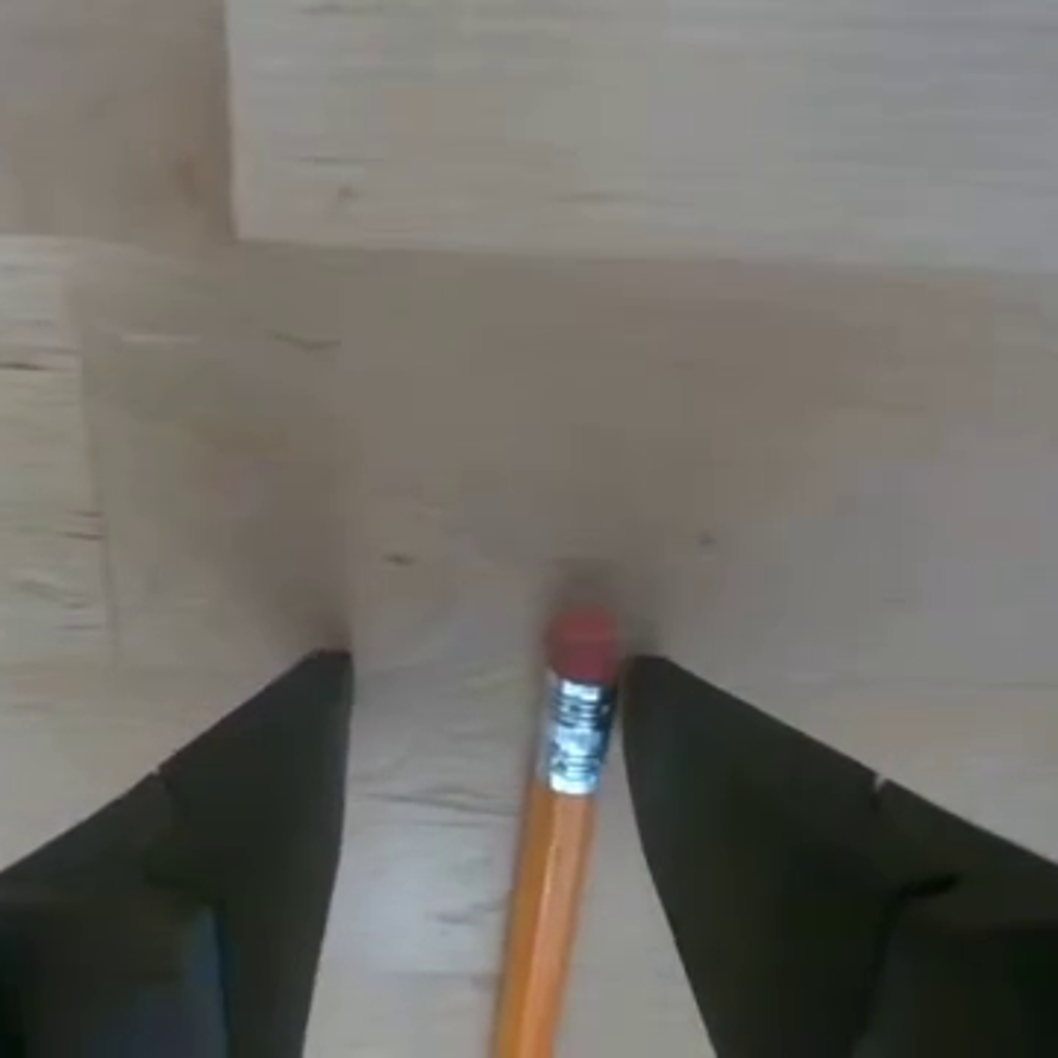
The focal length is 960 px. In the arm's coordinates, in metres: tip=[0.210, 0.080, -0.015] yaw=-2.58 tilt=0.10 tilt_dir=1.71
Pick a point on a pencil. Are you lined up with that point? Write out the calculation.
Pencil: at (583, 636)
Where the gripper would land: (500, 689)
Gap right in the image ~ 0.008 m
Gap up in the image ~ 0.010 m
Image right, in the arm's axes = (cos(yaw), sin(yaw)) = (cos(-2.58), sin(-2.58)) = (-0.846, -0.533)
Image up, in the arm's axes = (-sin(yaw), cos(yaw)) = (0.533, -0.846)
Move = gap right * image right + gap up * image up = 0.008 * (-0.846, -0.533) + 0.010 * (0.533, -0.846) = (-0.001, -0.013) m
Goal = tip + move = (0.210, 0.080) + (-0.001, -0.013) = (0.209, 0.067) m
Length of the move = sqrt((-0.001)**2 + (-0.013)**2) = 0.013 m
Lined up (within 0.02 m)? 0.013 < 0.02, so yes
